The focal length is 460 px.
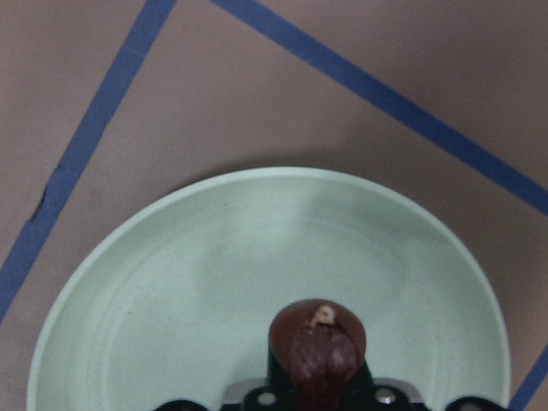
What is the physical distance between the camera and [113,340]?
0.211 m

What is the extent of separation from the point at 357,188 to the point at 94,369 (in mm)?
143

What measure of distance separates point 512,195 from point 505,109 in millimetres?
43

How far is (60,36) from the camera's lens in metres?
0.191

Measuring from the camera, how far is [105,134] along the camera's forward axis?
0.199 metres

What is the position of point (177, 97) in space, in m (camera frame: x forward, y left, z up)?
(0.201, 0.042, 0.048)

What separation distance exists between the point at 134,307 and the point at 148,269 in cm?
2.0

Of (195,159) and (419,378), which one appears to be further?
(419,378)

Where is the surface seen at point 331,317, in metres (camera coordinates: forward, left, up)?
(0.141, -0.018, -0.034)

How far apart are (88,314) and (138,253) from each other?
3.4 cm

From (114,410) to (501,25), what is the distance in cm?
25.6

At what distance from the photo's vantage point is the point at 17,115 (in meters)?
0.194

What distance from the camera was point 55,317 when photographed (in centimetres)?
18.7

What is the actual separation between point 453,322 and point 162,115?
0.166m

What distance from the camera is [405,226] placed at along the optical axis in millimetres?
206

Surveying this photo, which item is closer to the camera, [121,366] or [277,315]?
[277,315]

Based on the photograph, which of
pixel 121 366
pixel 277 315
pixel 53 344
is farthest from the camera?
pixel 121 366

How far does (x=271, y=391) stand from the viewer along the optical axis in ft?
0.387

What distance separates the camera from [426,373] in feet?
0.750

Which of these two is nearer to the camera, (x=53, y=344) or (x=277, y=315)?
(x=277, y=315)

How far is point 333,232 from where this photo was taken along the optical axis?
8.42 inches

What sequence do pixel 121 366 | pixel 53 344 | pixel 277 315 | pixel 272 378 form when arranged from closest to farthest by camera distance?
pixel 272 378 < pixel 277 315 < pixel 53 344 < pixel 121 366

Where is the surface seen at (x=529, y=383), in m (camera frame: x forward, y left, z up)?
(0.245, -0.137, -0.095)
